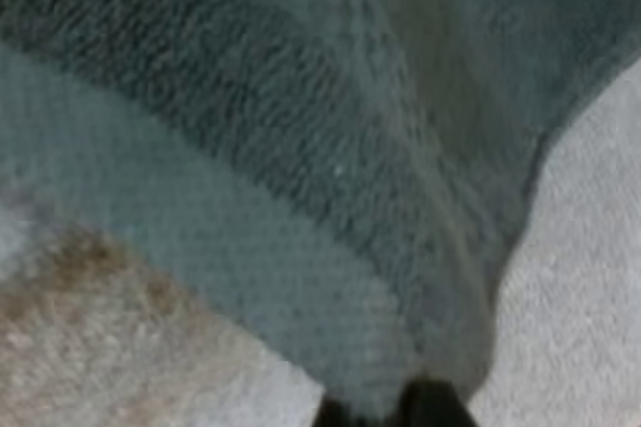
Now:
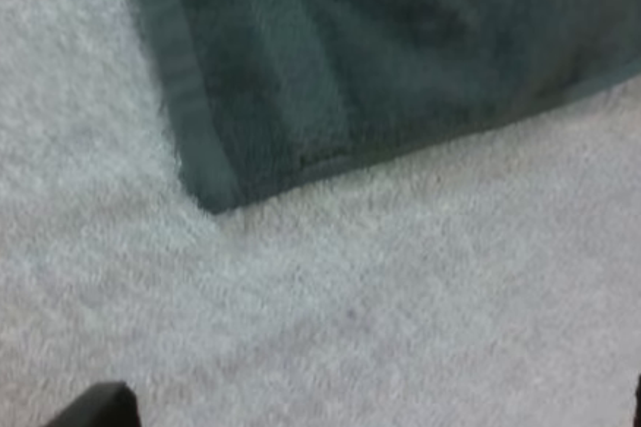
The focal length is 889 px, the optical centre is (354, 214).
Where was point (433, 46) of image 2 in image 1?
out of view
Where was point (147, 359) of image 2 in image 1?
out of view
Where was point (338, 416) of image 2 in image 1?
out of view
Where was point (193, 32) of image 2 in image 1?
out of view
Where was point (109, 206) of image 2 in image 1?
out of view
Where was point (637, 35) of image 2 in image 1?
out of view
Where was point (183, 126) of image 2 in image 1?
out of view
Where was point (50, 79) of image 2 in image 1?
out of view
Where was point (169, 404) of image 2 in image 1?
out of view
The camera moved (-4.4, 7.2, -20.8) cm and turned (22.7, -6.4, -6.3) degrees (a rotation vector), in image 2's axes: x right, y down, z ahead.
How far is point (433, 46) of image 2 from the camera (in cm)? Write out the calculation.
Same point in image 1: out of view, so can't triangulate
Depth ~ 40.3 cm
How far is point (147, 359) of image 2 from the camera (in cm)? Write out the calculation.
Same point in image 1: out of view, so can't triangulate
Depth ~ 33.4 cm
